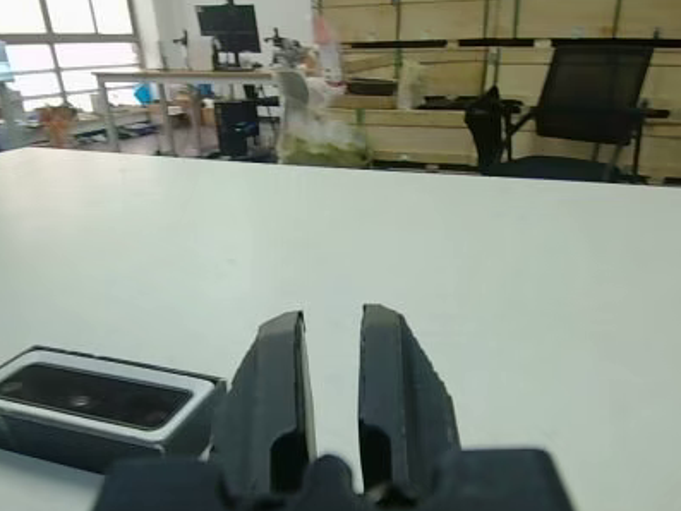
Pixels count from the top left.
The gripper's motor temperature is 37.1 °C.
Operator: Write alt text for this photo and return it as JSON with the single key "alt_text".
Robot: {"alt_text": "A gripper's two jaws over a tabletop, with a box-shaped object to the left and a cluttered workroom behind."}
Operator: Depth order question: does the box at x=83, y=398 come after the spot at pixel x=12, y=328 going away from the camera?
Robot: No.
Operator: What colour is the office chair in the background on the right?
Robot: The office chair is black.
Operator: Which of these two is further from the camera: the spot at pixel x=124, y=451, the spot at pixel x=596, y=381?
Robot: The spot at pixel x=596, y=381.
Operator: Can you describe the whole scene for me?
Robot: A two-jawed gripper points out over a broad, mostly empty white table, with a dark box-shaped object with a pale rim at its left. Behind the table is a workroom with a desk holding a monitor, a mesh-backed chair, and wooden panels or shelving along the wall. Bright light comes in through windows at the far left.
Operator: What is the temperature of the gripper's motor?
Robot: The gripper's motor is at 37.1 °C.
